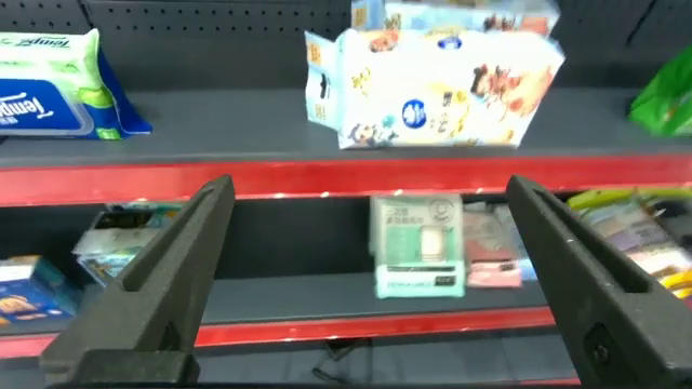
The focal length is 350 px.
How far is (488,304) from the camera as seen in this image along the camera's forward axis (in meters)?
0.699

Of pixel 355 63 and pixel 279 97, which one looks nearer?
pixel 355 63

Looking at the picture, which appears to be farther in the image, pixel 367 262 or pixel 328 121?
pixel 367 262

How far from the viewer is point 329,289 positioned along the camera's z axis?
0.692 meters

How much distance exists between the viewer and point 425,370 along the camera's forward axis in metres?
0.950

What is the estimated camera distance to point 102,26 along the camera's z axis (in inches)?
20.94

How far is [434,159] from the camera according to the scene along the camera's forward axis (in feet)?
1.236

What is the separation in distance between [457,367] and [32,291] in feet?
3.105

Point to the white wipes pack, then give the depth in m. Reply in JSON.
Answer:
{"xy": [434, 80], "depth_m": 0.334}

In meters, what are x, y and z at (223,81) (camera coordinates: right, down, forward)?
(-0.160, -0.158, 0.462)

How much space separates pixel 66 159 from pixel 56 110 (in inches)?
1.86

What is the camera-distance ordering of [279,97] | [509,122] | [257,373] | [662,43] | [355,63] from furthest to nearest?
[257,373]
[662,43]
[279,97]
[509,122]
[355,63]

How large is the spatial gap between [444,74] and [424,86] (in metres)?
0.022

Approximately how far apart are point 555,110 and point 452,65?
20.6 centimetres

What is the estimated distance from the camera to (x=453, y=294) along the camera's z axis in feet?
2.267

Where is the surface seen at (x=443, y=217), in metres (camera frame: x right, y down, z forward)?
(0.194, 0.031, 0.694)

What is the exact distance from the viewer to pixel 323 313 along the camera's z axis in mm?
655

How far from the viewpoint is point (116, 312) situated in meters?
0.074
